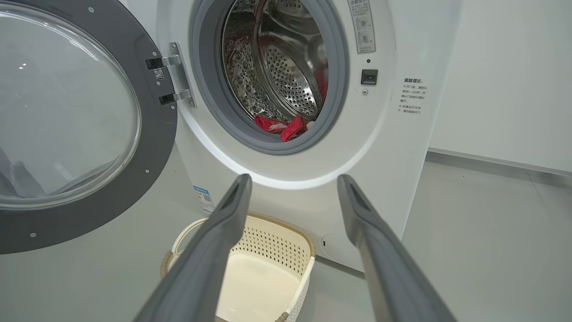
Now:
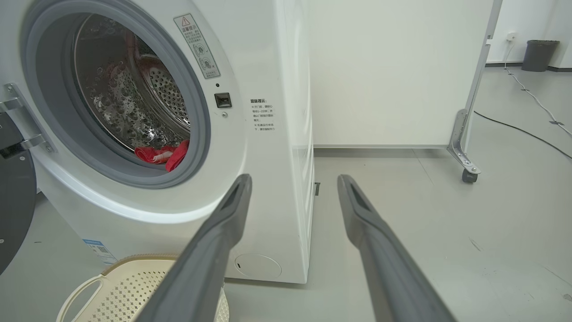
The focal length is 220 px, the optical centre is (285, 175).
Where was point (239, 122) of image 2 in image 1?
[378, 101]
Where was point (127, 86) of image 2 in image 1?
[247, 60]
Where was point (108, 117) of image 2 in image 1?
[233, 85]
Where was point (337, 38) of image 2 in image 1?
[467, 29]
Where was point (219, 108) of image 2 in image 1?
[362, 84]
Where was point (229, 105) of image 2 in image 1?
[374, 83]
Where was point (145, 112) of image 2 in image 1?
[256, 86]
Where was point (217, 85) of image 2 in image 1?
[368, 60]
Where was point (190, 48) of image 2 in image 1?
[353, 21]
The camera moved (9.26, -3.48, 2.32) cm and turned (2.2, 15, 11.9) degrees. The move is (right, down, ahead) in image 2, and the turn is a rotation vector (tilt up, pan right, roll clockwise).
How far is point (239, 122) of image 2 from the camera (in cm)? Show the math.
Match in image 1: (378, 101)
Lens distortion: small
With the camera's turn undone = (378, 101) rotated by (-2.2, -15, -11.9) degrees = (301, 104)
Shift in x = 301 - 239 = 62 px
Pixels from centre = 301 - 285 = 16 px
Depth = (focal length · move right - pixels from centre · move ahead) / shift = (220 · 9.26 - 16 · 2.32) / 62 = (2037.2 - 37.12) / 62 = 2000.08 / 62 = 32.3 cm
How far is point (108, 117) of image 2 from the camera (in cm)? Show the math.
Match in image 1: (233, 85)
Lens distortion: small
With the camera's turn undone = (233, 85) rotated by (-2.2, -15, -11.9) degrees = (149, 105)
Shift in x = 149 - 108 = 41 px
Pixels from centre = 149 - 285 = -136 px
Depth = (focal length · move right - pixels from centre · move ahead) / shift = (220 · 9.26 - (-136) · 2.32) / 41 = (2037.2 - (-315.52)) / 41 = 2352.72 / 41 = 57.4 cm
